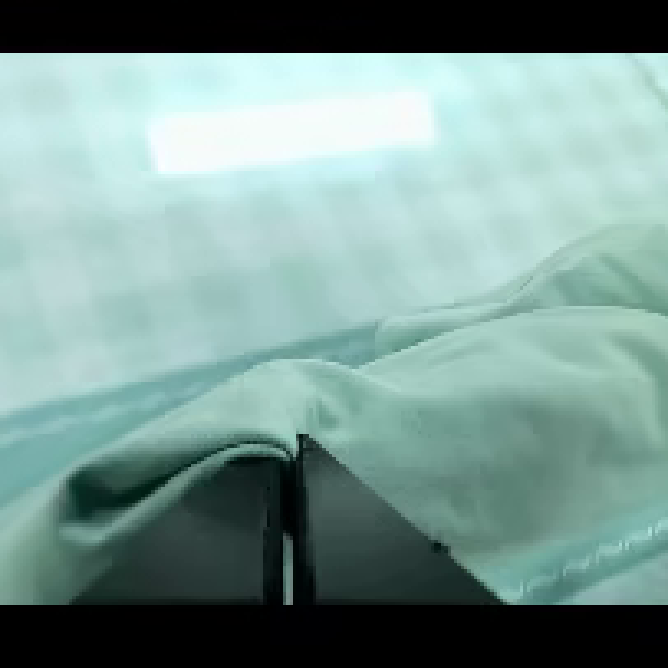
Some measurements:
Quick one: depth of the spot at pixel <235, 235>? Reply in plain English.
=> I'd estimate 67.4 cm.
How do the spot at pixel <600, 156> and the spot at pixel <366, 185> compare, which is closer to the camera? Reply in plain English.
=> The spot at pixel <366, 185> is nearer.
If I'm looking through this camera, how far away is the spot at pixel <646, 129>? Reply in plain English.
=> Maybe 92.7 cm.
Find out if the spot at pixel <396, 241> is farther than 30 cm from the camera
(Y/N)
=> Y
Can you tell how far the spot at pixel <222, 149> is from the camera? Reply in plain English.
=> The depth is 71.3 cm.
